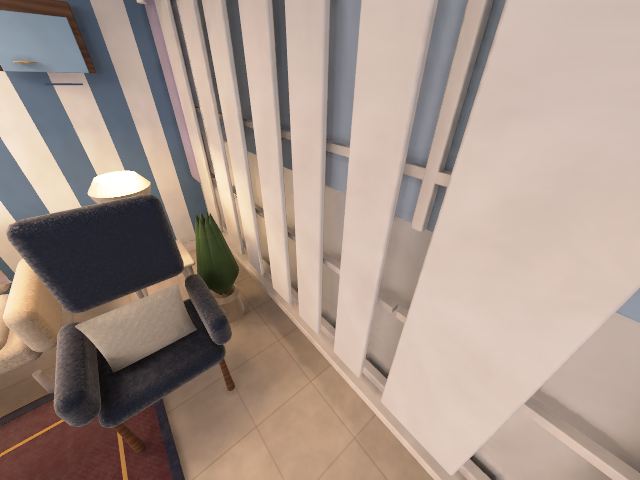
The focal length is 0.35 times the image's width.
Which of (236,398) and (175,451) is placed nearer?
(175,451)

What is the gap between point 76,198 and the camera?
2.287 metres

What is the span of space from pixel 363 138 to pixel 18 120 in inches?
107.83

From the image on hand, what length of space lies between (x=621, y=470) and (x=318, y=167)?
129.5 cm

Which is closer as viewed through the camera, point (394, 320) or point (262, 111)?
point (262, 111)

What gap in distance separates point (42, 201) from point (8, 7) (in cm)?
136.0

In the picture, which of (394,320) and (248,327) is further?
(248,327)

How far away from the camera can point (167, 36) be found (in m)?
1.892

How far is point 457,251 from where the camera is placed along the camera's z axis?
2.283ft

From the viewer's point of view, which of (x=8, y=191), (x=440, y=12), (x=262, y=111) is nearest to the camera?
(x=440, y=12)

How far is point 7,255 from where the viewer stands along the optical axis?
2158 mm

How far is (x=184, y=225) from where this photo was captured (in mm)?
3029

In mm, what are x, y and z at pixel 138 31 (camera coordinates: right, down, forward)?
(-1539, -1768, 2087)

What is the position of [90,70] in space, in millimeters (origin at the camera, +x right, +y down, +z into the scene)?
(-1814, -1340, 1945)

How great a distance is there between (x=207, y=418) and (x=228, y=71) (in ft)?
7.012

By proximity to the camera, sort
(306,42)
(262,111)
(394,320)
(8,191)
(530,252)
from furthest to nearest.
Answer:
(8,191), (394,320), (262,111), (306,42), (530,252)

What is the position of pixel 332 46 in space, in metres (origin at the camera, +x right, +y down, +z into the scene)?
(0.047, -0.727, 0.925)

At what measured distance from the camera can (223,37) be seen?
1.268 m

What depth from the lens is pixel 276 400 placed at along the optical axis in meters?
1.726

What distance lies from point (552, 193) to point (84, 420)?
189.9 centimetres

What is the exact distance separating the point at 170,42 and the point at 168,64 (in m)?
0.234

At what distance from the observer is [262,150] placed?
136.0cm

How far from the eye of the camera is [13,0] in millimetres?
1606
